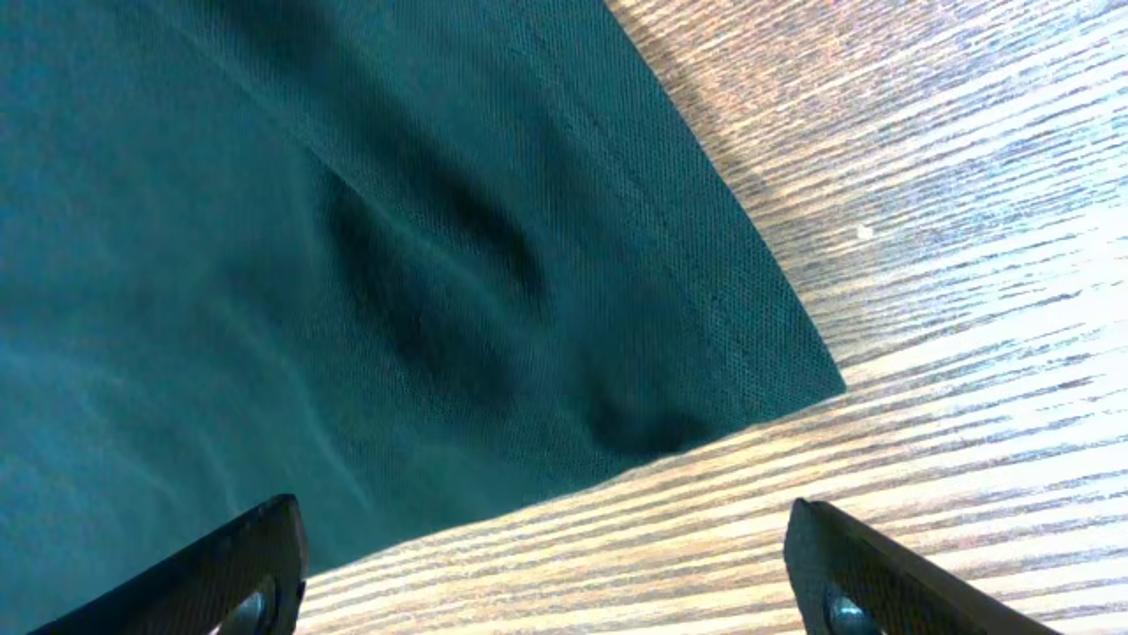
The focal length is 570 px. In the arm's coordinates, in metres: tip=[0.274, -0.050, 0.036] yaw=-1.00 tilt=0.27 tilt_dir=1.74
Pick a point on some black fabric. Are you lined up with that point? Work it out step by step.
Black fabric: at (397, 293)
Spot straight below the gripper: (608, 396)
Offset right in the image ~ -0.056 m
Offset up in the image ~ 0.022 m
Image right, in the arm's axes = (cos(yaw), sin(yaw)) = (cos(-1.00), sin(-1.00)) = (0.540, -0.841)
Image up, in the arm's axes = (-sin(yaw), cos(yaw)) = (0.841, 0.540)
Move = offset right * image right + offset up * image up = -0.056 * (0.540, -0.841) + 0.022 * (0.841, 0.540) = (-0.012, 0.059) m
Target = tip + move = (0.274, -0.050) + (-0.012, 0.059) = (0.262, 0.009) m
Length of the move = sqrt((-0.012)**2 + 0.059**2) = 0.060 m
Lined up (within 0.02 m)? 0.060 >= 0.02, so no
